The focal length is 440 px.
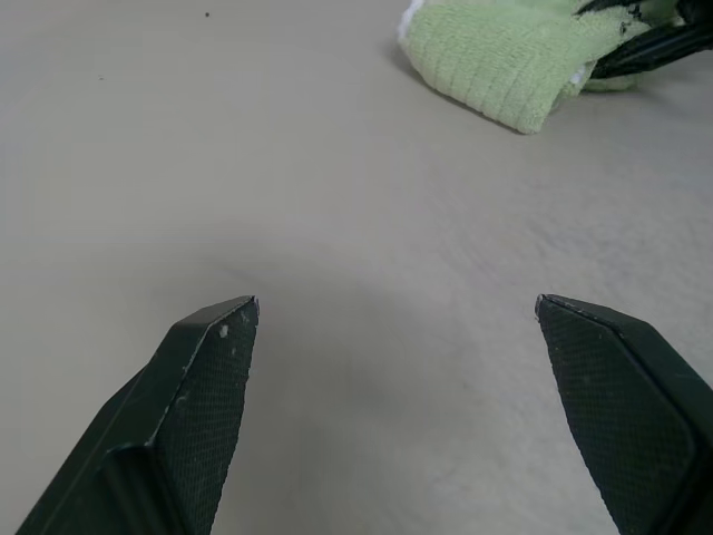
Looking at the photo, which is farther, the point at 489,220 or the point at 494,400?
the point at 489,220

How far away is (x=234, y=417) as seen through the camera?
87 mm

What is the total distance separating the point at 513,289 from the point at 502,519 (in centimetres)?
8.8

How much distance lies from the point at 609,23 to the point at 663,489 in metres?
0.258

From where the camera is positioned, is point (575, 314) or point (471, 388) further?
point (471, 388)

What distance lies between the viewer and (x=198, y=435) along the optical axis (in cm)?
6.8

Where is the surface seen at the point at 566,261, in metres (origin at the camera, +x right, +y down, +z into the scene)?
(0.091, -0.004, 0.190)

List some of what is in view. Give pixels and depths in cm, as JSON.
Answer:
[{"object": "towel", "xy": [501, 55], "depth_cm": 23.7}]

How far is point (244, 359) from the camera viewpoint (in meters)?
0.095

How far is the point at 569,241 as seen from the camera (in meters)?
0.197

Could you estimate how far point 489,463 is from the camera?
0.453 feet

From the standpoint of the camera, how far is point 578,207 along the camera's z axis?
0.210 m

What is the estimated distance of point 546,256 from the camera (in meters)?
0.192

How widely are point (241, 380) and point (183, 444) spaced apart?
0.029 metres

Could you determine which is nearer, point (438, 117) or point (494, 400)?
point (494, 400)

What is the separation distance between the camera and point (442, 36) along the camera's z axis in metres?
0.252

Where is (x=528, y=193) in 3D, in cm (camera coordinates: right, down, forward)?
(8.5, -3.8, 21.7)
